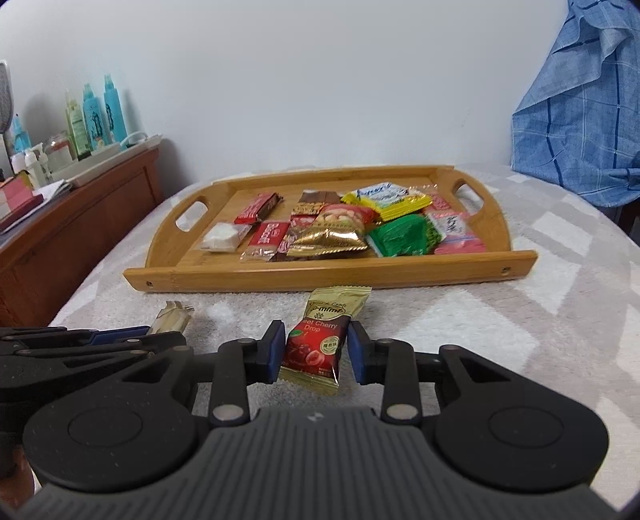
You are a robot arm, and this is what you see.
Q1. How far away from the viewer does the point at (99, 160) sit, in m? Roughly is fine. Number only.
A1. 0.42

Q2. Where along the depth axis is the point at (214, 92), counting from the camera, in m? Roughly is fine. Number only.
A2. 0.56

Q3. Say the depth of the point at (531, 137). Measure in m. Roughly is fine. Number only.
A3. 0.51

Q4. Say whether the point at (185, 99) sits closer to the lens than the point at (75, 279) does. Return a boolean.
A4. false

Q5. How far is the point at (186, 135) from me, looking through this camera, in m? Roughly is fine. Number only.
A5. 0.62

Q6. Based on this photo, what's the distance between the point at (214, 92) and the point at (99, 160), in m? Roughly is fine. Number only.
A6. 0.29

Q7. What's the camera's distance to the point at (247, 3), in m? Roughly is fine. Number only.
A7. 0.44

